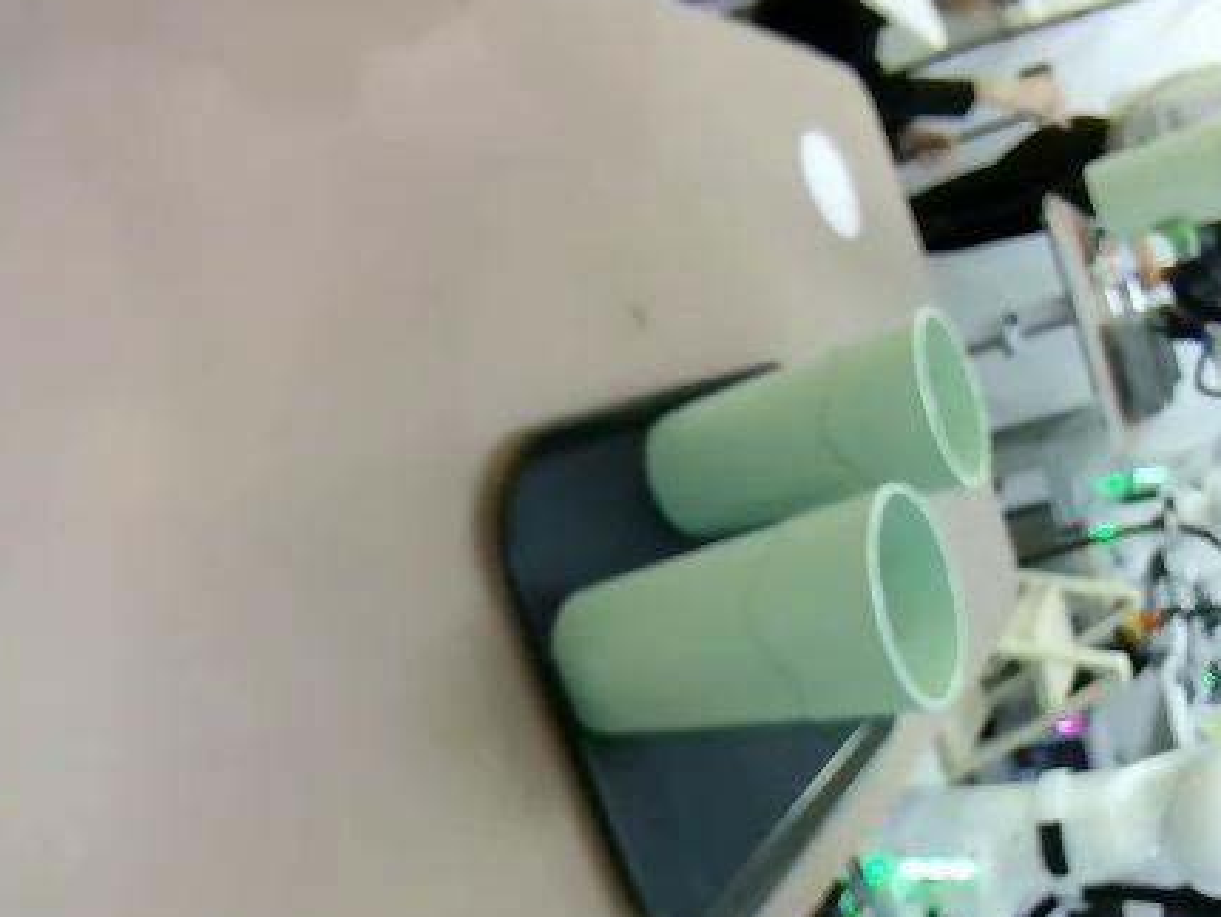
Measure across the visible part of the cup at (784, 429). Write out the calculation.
Actual size ≈ 17.2 cm
Endpoints: (646, 455), (978, 393)
Size in the image = sqrt((978 - 646)^2 + (455 - 393)^2) = 338 px
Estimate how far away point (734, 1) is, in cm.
129.4
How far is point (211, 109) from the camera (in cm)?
32.4
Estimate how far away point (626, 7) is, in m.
0.602
